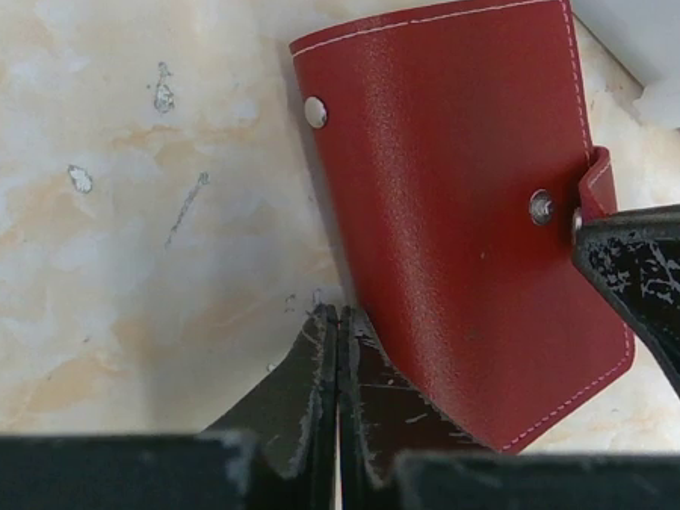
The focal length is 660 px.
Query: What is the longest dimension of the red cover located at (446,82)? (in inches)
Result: roughly 4.1 inches
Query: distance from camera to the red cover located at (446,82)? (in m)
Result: roughly 0.144 meters
